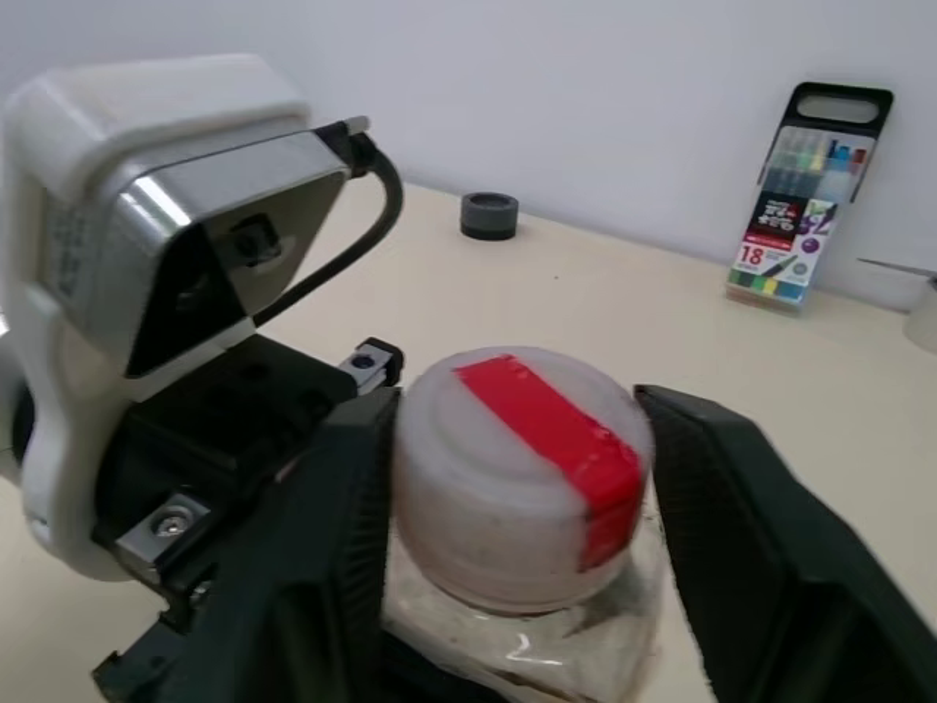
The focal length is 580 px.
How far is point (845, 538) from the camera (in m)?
0.063
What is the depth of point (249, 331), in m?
0.148
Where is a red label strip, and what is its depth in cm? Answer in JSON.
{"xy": [596, 462], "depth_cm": 8.0}
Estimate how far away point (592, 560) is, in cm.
8.2
